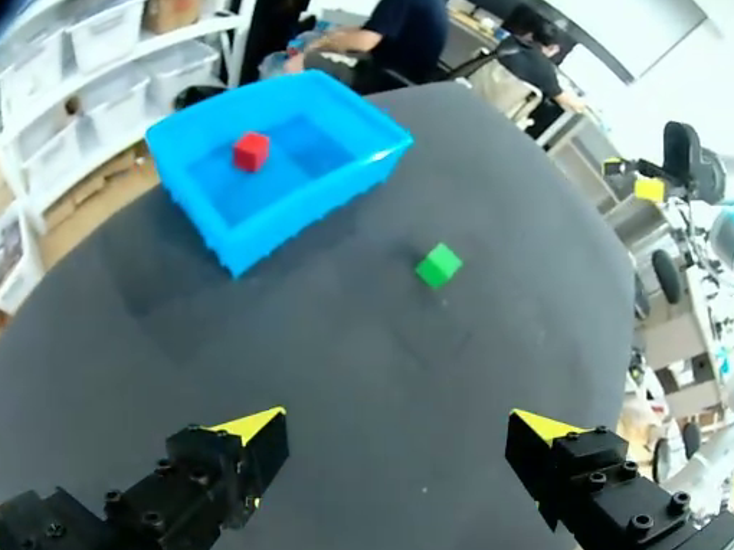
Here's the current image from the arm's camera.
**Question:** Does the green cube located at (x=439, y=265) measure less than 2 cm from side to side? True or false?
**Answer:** false

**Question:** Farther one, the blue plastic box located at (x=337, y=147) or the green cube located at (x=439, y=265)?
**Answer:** the blue plastic box

